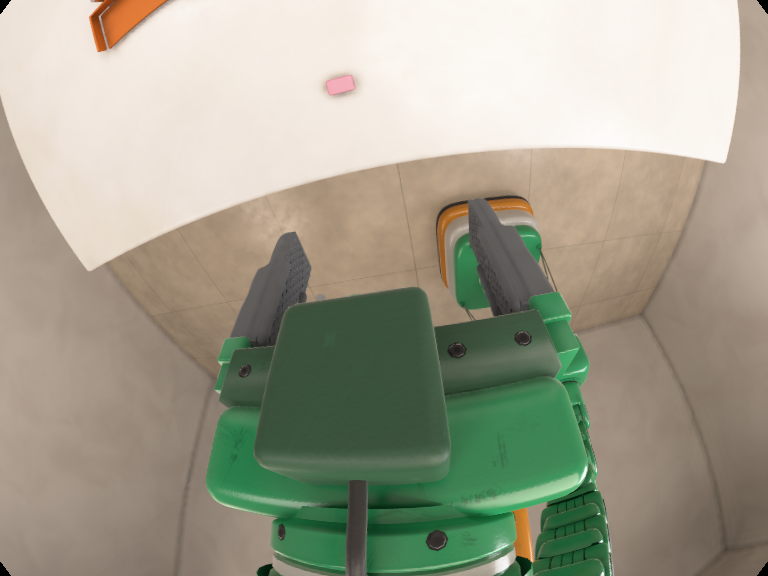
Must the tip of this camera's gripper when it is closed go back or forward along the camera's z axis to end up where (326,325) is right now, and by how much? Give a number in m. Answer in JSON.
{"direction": "back", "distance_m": 0.102}

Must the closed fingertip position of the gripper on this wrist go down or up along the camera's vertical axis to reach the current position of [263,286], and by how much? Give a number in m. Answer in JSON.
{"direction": "down", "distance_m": 0.029}

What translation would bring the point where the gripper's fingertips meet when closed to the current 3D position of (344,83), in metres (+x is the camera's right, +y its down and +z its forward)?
(-0.048, -0.219, 0.126)

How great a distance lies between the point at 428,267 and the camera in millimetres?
1489

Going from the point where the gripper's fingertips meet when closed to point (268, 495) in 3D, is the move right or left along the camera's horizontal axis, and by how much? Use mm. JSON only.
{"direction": "left", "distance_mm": 26}

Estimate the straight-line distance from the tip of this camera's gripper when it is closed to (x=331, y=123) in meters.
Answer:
0.264

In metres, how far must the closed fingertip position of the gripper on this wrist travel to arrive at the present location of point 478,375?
0.108

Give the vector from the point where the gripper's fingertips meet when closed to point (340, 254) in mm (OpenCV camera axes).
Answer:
(-219, -139, 1259)

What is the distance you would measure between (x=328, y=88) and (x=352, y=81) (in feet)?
0.101

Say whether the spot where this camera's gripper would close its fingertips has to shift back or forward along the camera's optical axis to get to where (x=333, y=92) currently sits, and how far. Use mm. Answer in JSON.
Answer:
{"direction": "forward", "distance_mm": 133}

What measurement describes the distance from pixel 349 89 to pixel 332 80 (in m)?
0.024

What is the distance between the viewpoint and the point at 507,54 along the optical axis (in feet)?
0.835

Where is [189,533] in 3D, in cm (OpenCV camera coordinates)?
(-155.5, 196.3, 126.7)

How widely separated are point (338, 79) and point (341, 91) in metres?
0.017

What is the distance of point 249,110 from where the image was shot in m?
0.302

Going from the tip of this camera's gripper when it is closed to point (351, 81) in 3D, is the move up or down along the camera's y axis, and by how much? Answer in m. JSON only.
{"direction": "up", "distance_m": 0.221}

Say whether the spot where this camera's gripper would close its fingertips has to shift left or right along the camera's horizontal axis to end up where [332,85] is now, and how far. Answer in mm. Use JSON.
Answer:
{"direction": "left", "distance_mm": 63}

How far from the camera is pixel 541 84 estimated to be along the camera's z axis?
0.277 meters

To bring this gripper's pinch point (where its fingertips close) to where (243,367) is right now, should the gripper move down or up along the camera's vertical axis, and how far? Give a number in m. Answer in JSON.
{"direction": "down", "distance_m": 0.054}

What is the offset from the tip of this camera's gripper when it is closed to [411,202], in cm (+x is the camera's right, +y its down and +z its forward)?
(12.2, -35.1, 106.6)
